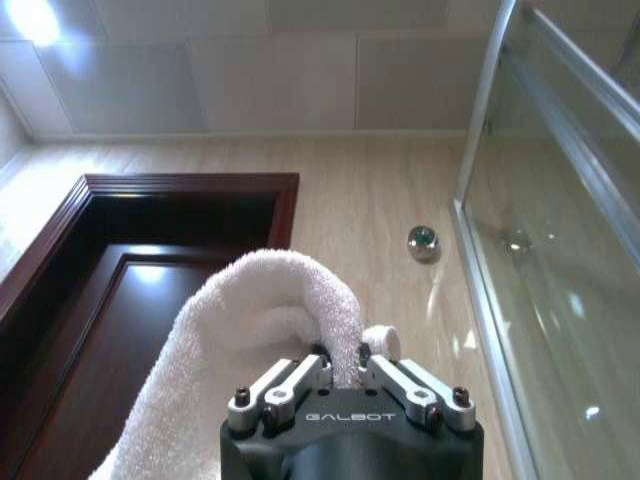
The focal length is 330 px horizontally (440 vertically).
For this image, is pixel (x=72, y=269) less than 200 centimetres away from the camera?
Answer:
yes
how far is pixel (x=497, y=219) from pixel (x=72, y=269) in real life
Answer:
~134 centimetres
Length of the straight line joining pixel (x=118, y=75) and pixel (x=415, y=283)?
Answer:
~128 centimetres
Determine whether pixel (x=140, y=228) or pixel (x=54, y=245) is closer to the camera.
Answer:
pixel (x=54, y=245)
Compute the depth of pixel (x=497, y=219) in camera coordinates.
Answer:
~84 centimetres
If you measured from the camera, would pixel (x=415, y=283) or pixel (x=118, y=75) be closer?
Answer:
pixel (x=415, y=283)
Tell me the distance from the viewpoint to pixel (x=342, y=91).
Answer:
~126 centimetres
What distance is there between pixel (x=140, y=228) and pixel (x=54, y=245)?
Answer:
~26 centimetres
